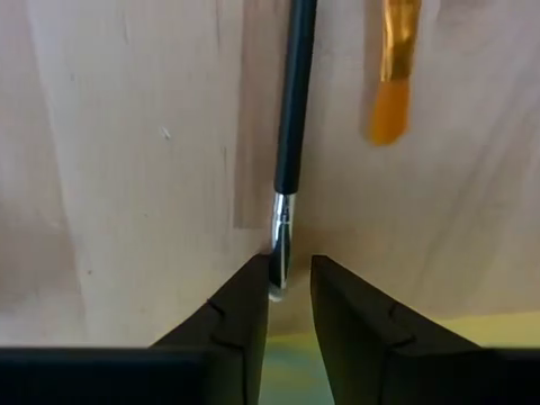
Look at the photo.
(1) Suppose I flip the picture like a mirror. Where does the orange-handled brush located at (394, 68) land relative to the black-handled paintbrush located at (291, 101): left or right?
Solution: left
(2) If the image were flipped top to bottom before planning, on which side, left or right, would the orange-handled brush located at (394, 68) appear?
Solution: right
